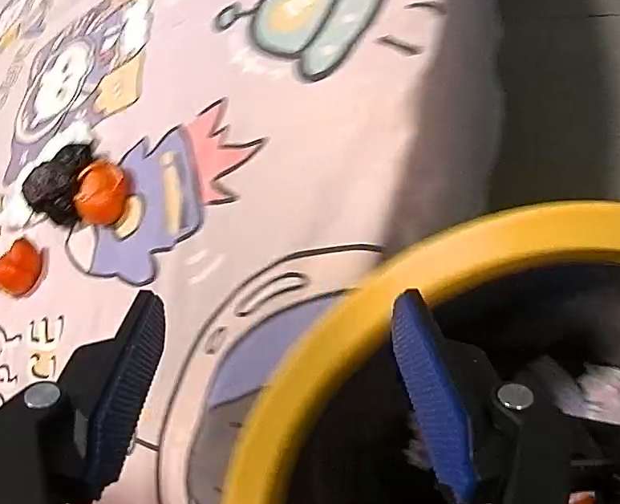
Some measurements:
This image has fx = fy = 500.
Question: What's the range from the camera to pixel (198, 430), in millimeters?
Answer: 297mm

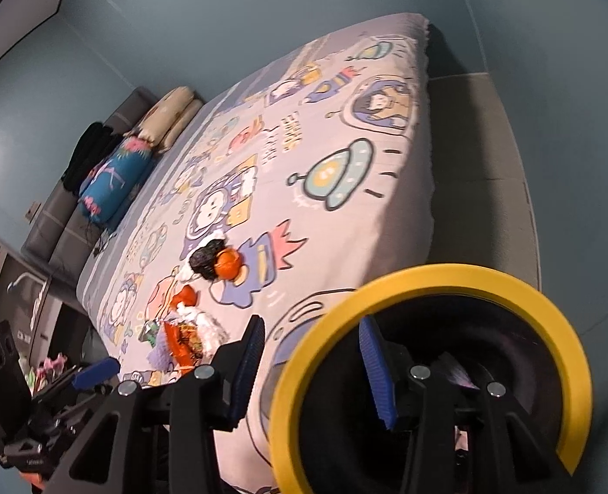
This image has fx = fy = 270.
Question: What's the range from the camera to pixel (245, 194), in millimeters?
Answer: 596mm

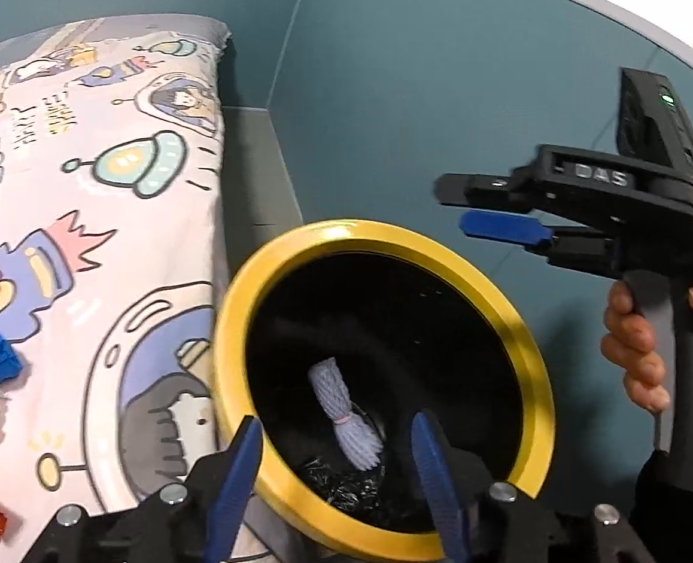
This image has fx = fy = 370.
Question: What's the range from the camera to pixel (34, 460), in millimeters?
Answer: 163mm

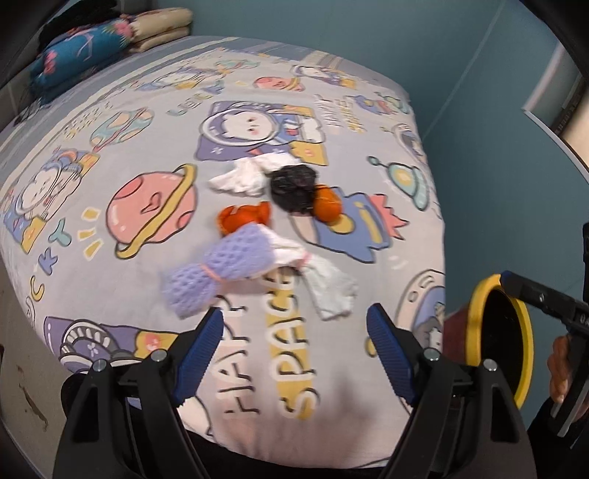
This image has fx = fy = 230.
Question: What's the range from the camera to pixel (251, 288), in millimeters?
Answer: 254mm

